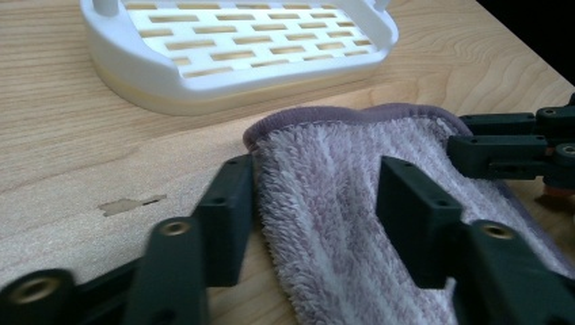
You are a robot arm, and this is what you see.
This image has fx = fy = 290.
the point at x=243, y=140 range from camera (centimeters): 11.7
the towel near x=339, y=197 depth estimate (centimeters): 9.9
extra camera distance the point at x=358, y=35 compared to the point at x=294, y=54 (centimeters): 3.3
